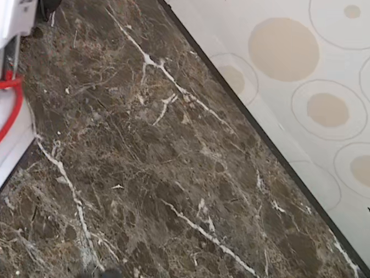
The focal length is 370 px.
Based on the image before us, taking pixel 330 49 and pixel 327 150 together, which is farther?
pixel 327 150

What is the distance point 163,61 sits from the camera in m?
0.589

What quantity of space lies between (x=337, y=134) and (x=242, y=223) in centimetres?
20.2

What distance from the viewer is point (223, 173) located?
607 millimetres

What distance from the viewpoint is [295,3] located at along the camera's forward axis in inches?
21.94

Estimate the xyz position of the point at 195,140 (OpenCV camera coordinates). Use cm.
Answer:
(1.0, 0.0, 58.9)

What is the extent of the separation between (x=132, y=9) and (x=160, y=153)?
22.0 centimetres

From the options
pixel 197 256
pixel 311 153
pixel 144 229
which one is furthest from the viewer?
pixel 311 153

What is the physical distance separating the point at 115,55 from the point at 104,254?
254mm

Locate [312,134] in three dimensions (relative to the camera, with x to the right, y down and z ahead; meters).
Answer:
(0.197, -0.013, 0.678)

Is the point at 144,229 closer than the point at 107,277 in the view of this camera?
No

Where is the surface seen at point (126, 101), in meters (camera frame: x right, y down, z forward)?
(-0.086, -0.051, 0.528)

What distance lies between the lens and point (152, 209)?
51.6 centimetres

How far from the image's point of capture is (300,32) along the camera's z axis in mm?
580

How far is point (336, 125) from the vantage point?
0.646 m

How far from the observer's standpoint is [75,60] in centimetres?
49.2

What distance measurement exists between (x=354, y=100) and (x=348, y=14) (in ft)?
0.411

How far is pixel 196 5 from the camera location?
636 millimetres

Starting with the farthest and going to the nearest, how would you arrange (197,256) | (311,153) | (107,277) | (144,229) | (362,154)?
(311,153), (362,154), (197,256), (144,229), (107,277)

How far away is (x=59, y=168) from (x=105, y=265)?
12.0 centimetres

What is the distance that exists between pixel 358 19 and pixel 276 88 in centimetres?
16.1

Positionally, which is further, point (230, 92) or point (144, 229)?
point (230, 92)

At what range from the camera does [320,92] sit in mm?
625
